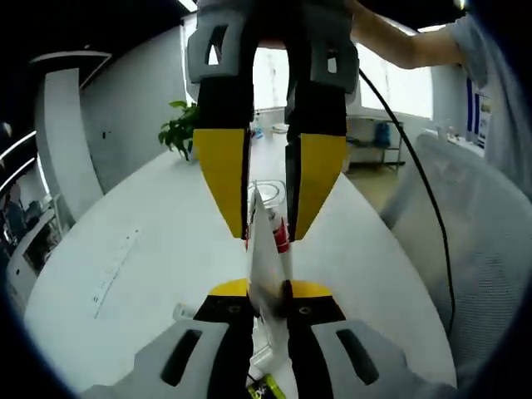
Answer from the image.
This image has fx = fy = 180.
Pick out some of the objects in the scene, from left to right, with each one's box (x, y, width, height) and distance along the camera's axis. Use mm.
green potted plant: [158, 101, 42, 60], 753 mm
metal shelf: [346, 120, 56, 50], 2241 mm

